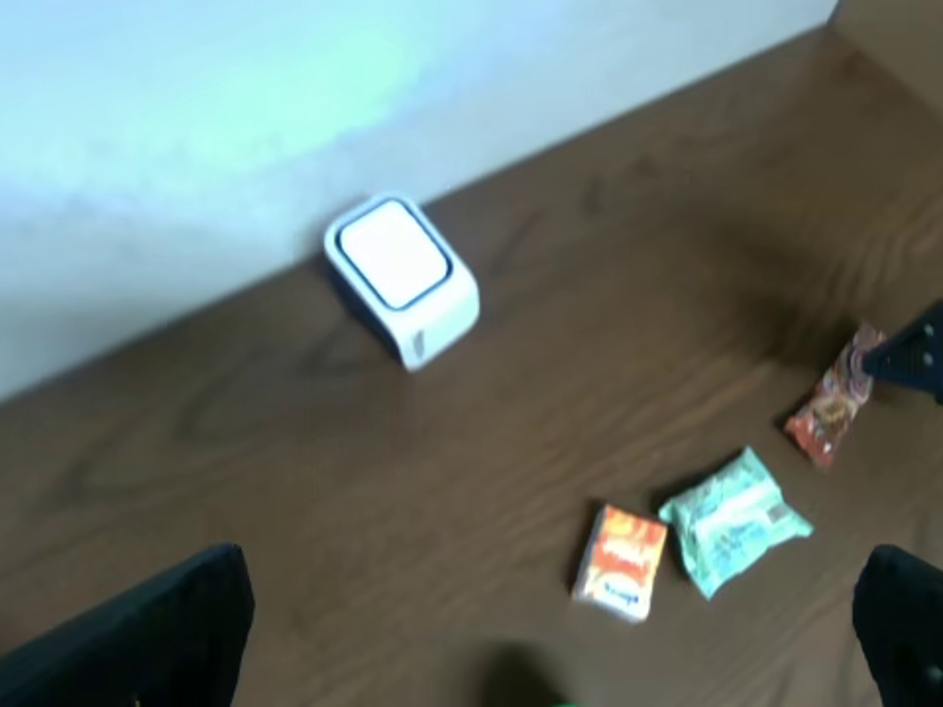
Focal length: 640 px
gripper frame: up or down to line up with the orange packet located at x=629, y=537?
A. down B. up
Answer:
A.
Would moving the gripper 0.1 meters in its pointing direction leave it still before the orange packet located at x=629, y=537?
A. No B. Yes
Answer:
B.
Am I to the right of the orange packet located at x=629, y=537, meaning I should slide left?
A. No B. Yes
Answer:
A.
